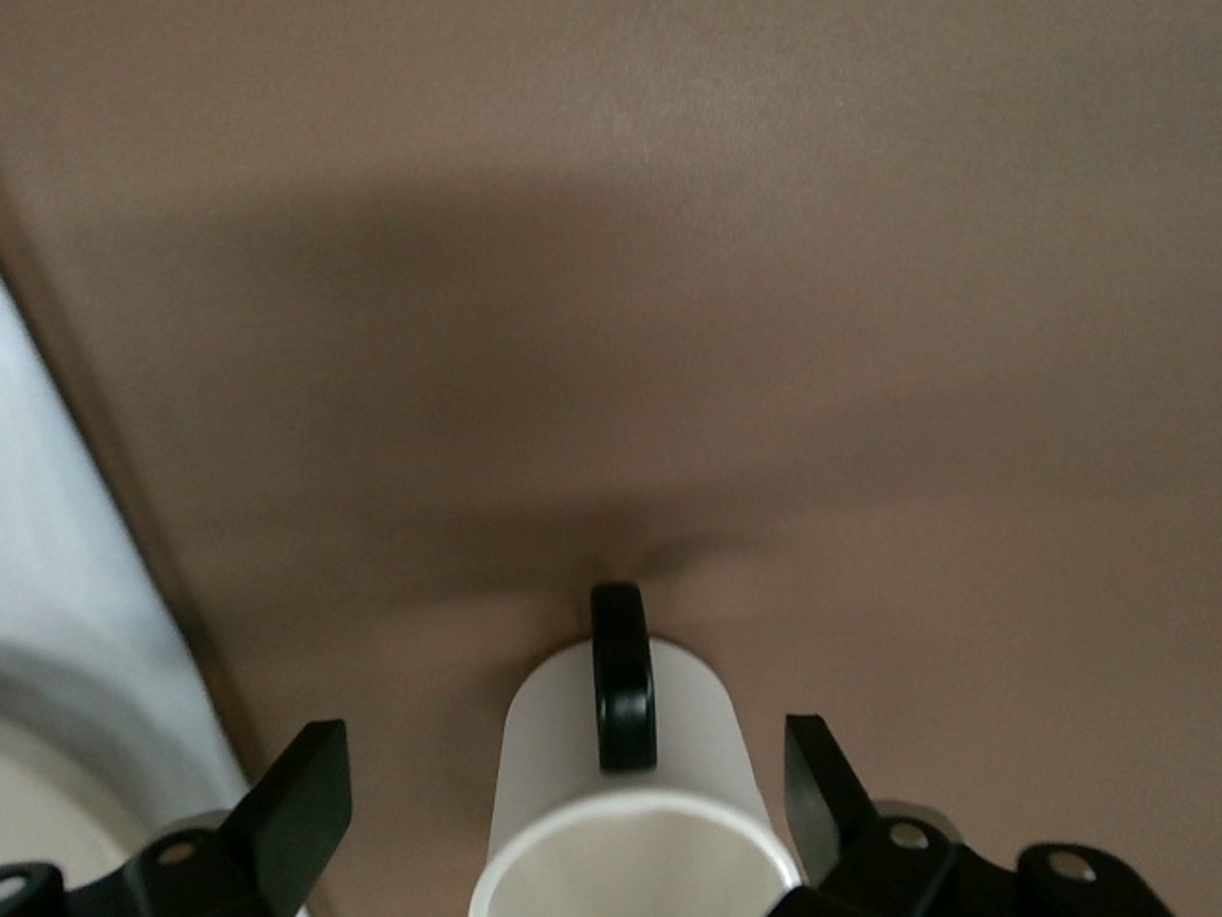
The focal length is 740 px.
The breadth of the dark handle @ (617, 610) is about 16 mm.
